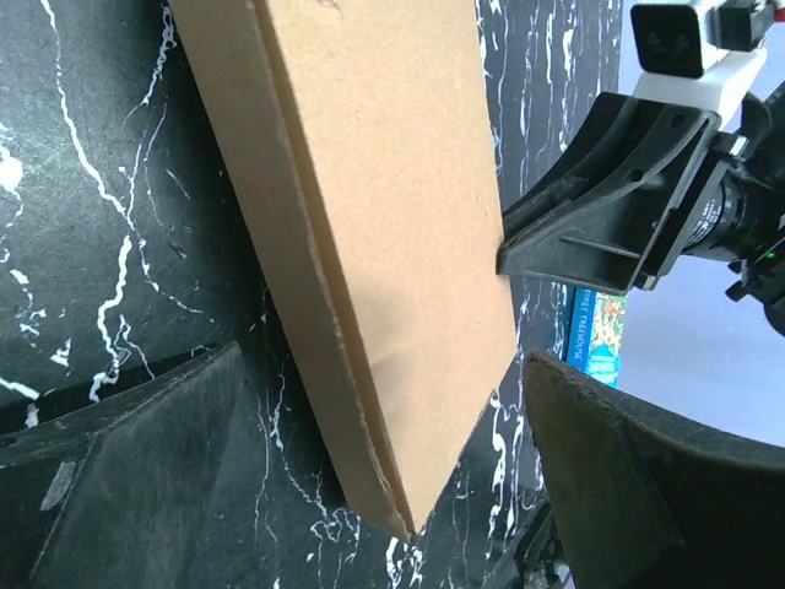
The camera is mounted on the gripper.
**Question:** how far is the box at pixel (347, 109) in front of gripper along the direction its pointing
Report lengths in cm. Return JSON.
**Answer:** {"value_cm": 4.6}

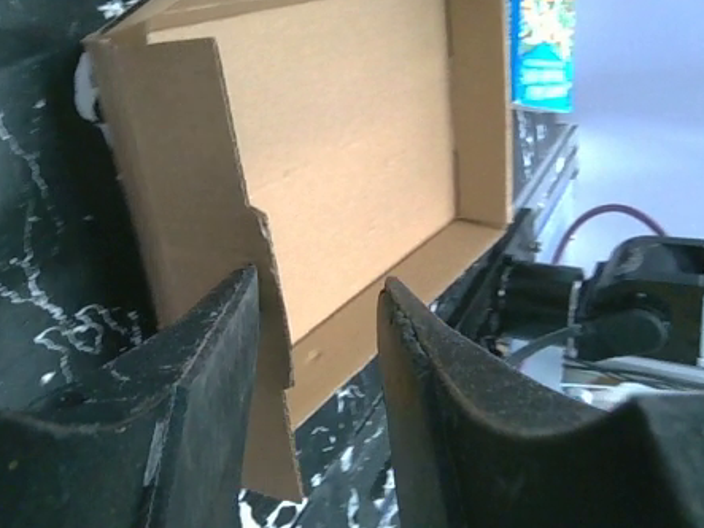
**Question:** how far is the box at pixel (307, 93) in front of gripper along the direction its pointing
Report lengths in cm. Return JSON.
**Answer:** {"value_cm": 10.2}

